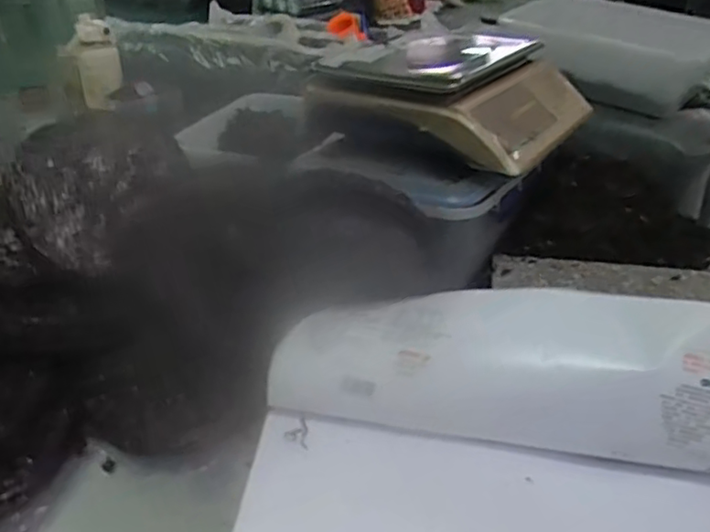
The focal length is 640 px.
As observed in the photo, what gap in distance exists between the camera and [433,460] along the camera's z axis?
608 mm

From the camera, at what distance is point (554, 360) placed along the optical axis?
593 mm

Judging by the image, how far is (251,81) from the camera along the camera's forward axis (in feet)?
4.779

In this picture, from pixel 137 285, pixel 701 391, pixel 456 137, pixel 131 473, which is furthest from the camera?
pixel 456 137

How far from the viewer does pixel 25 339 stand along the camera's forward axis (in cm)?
64.9

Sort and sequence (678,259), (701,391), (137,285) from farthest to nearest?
(678,259)
(137,285)
(701,391)

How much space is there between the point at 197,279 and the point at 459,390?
12.28 inches

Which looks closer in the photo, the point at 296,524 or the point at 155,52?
the point at 296,524

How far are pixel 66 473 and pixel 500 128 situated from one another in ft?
2.069

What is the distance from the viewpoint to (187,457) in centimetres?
64.5

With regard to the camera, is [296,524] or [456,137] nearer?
[296,524]

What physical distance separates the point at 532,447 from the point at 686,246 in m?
0.525

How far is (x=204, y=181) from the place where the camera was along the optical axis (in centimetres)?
75.3

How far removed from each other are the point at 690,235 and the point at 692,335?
1.533 feet

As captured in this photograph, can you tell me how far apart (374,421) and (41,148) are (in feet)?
1.596

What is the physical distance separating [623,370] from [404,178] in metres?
0.406

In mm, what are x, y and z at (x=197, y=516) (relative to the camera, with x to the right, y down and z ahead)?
(-151, 239, 608)

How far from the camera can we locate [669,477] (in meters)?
0.574

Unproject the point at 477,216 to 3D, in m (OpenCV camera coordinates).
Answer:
(0.158, -0.064, 0.823)

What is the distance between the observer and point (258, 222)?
735 mm

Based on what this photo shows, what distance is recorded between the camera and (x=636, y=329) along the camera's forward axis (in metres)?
0.567

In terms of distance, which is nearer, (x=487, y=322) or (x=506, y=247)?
(x=487, y=322)

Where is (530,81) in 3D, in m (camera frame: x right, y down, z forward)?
(0.254, -0.268, 0.925)
